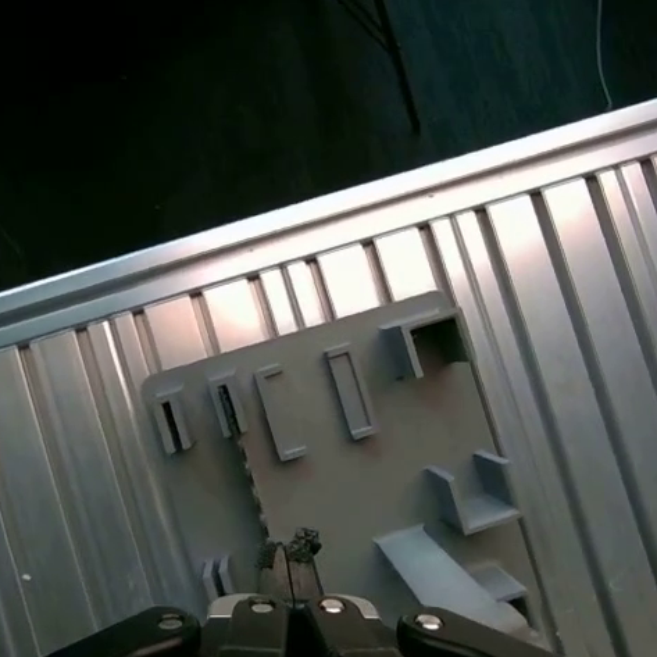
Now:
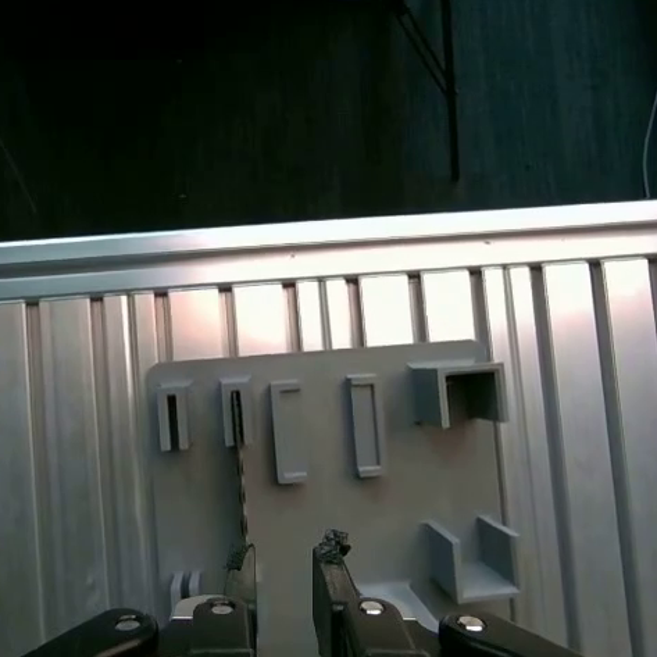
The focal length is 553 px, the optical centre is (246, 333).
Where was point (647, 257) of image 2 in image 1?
[584, 177]
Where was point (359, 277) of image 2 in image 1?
[316, 255]
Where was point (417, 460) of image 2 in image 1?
[406, 413]
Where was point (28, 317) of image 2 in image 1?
[23, 360]
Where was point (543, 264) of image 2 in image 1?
[486, 205]
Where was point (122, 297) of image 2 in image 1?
[104, 323]
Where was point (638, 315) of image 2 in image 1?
[586, 233]
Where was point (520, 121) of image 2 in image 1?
[468, 59]
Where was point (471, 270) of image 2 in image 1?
[420, 225]
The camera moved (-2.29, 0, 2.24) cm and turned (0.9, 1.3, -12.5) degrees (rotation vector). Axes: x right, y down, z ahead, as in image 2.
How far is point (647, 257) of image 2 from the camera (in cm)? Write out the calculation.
Match in image 1: (584, 177)
Lens distortion: too large to triangulate
Depth by eye ≈ 35.6 cm
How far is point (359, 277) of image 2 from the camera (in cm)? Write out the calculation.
Match in image 1: (316, 255)
Lens distortion: small
Without the rotation = (316, 255) rotated by (-0.9, -1.3, 12.5) degrees = (317, 280)
Disparity in x = 317 − 359 = -42 px
Pixels from centre = 317 − 246 = 71 px
Depth = (focal length × move right − pixels from centre × move ahead) / disparity = (553 × (-2.29) − 71 × 2.24) / (-42) = (-1266.37 − 159.04) / (-42) = -1425.41 / (-42) = 33.9 cm
